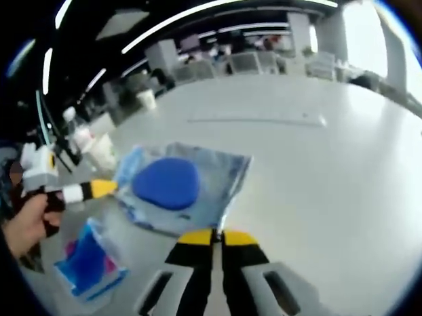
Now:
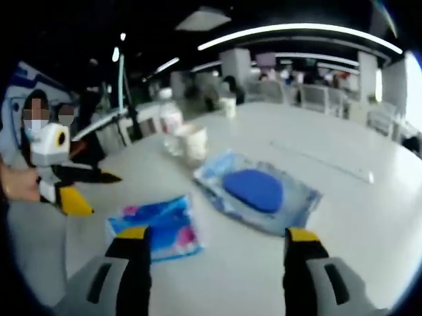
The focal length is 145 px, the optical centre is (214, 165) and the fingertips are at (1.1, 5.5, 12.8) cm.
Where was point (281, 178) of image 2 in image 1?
[194, 157]
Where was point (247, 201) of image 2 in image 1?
[158, 203]
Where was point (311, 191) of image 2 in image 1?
[235, 160]
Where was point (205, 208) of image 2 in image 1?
[122, 223]
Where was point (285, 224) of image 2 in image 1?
[204, 220]
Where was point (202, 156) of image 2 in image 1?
[113, 164]
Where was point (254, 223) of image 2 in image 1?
[166, 230]
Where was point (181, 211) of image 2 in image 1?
[92, 237]
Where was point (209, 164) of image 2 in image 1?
[119, 170]
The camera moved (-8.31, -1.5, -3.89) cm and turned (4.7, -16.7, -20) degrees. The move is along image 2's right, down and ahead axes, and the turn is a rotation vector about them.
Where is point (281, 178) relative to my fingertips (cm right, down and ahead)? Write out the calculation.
In image 1: (194, 157)
Lens distortion: too large to triangulate
Depth ≈ 23.1 cm
Right of the camera ≈ 11.5 cm
Down from the camera ≈ 2.2 cm
From the fingertips = (right, down, depth) - fingertips = (11.5, 2.2, 23.1) - (1.1, 5.5, 12.8) = (10.4, -3.3, 10.3) cm
Would closing now pinch that exact spot? no
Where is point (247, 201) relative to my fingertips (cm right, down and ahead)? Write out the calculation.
In image 1: (158, 203)
Lens distortion: too large to triangulate
Depth ≈ 20.6 cm
Right of the camera ≈ 4.8 cm
Down from the camera ≈ 5.4 cm
From the fingertips = (right, down, depth) - fingertips = (4.8, 5.4, 20.6) - (1.1, 5.5, 12.8) = (3.7, -0.1, 7.8) cm
Would closing now pinch that exact spot? no
